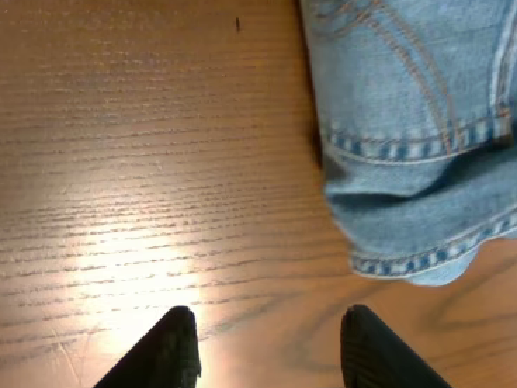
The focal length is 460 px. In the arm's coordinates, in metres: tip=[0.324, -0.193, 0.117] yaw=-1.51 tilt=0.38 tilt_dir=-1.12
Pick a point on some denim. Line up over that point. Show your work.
Denim: at (465, 4)
Spot straight below the gripper: (172, 160)
Offset right in the image ≈ 0.113 m
Offset up in the image ≈ 0.069 m
Image right, in the arm's axes = (cos(yaw), sin(yaw)) = (cos(-1.51), sin(-1.51)) = (0.061, -0.998)
Image up, in the arm's axes = (-sin(yaw), cos(yaw)) = (0.998, 0.061)
Move = offset right × image right + offset up × image up = 0.113 × (0.061, -0.998) + 0.069 × (0.998, 0.061) = (0.076, -0.109) m
Target = tip + move = (0.324, -0.193) + (0.076, -0.109) = (0.400, -0.302) m
Length of the move = √(0.076² + (-0.109)²) = 0.133 m
Already lined up (within 0.02 m)? 0.133 ≥ 0.02, so no
